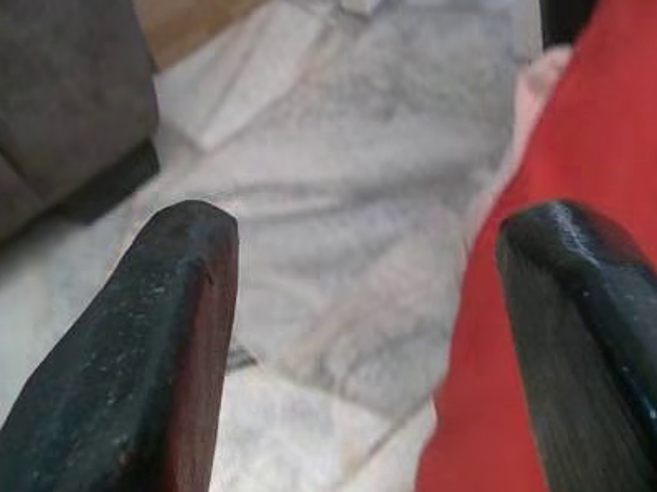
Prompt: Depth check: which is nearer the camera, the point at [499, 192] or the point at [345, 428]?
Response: the point at [499, 192]

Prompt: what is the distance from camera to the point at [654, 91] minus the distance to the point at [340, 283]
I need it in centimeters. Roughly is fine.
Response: -46 cm

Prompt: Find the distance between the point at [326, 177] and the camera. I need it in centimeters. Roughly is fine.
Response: 82 cm

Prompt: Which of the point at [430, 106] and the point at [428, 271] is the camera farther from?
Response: the point at [430, 106]

